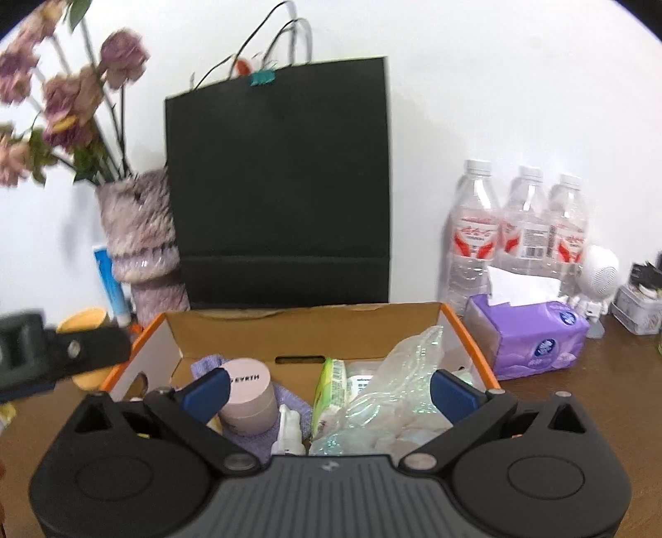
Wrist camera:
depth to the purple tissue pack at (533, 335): 273 millimeters
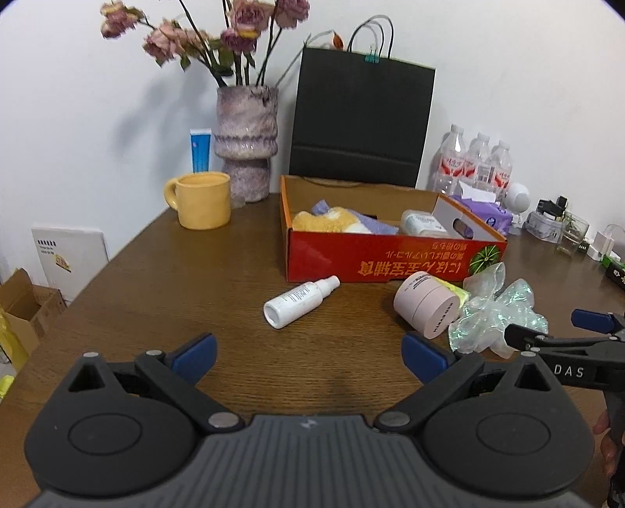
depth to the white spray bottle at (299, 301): 287 millimeters
